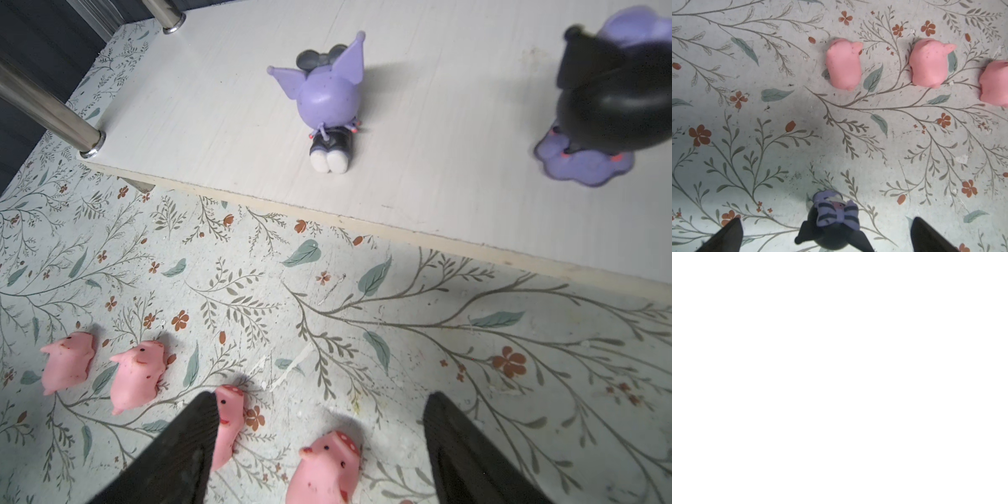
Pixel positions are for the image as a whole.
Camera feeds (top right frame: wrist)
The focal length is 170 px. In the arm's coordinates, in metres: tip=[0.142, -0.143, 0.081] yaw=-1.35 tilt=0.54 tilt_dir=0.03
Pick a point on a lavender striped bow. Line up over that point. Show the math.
Lavender striped bow: at (835, 215)
Where the gripper would land: (821, 215)
Error right in the picture ≈ 0.009 m
Error up in the picture ≈ -0.001 m
Picture right, in the arm's axes = (cos(yaw), sin(yaw)) = (cos(-1.35), sin(-1.35)) = (0.219, -0.976)
Picture up, in the arm's axes = (-sin(yaw), cos(yaw)) = (0.976, 0.219)
Move = error right · picture right + error up · picture up = 0.009 · (0.219, -0.976) + (-0.001) · (0.976, 0.219) = (0.001, -0.009) m
New position = tip + move = (0.142, -0.143) + (0.001, -0.009) = (0.143, -0.152) m
Distance to move = √(0.001² + (-0.009)²) = 0.009 m
Lined up before the move (within 0.02 m)? 0.009 < 0.02, so yes
